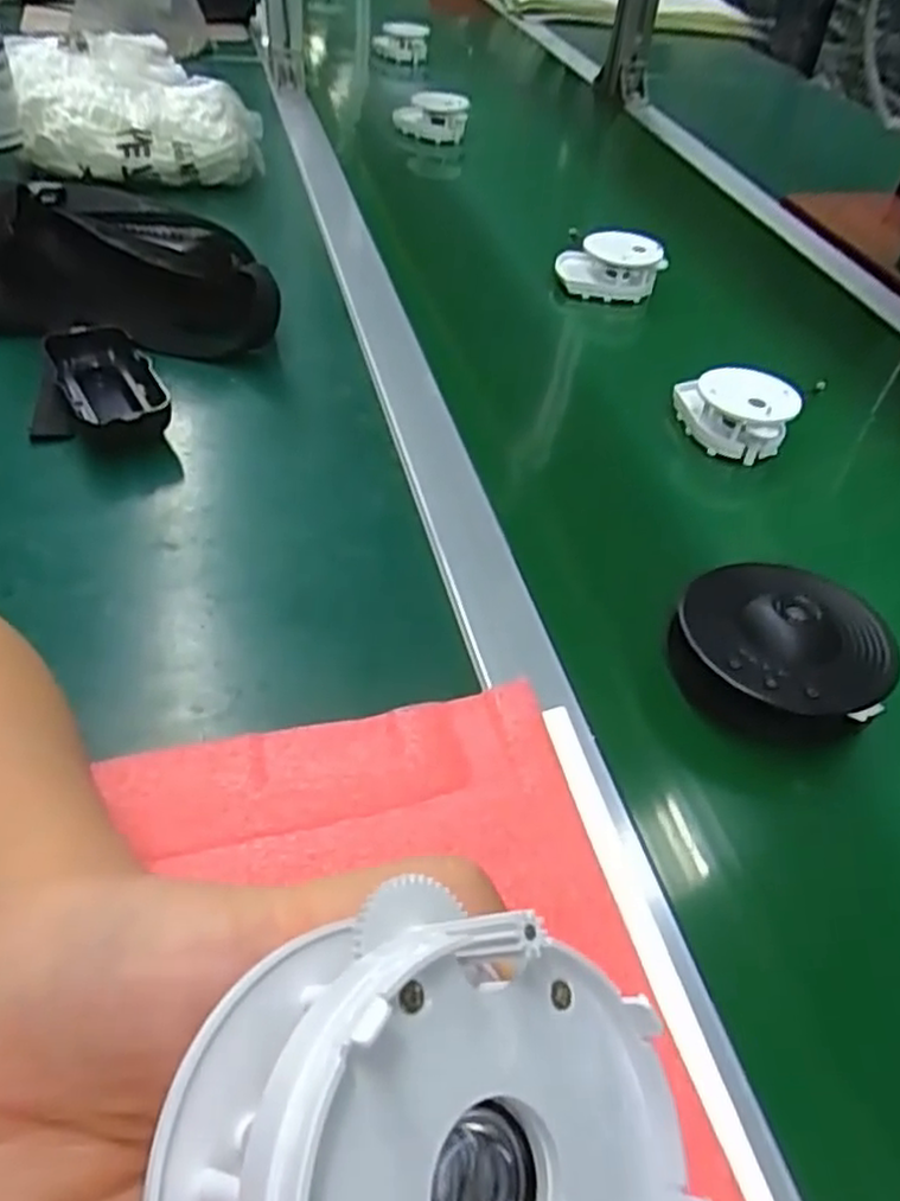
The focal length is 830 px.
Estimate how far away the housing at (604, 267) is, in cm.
70.7
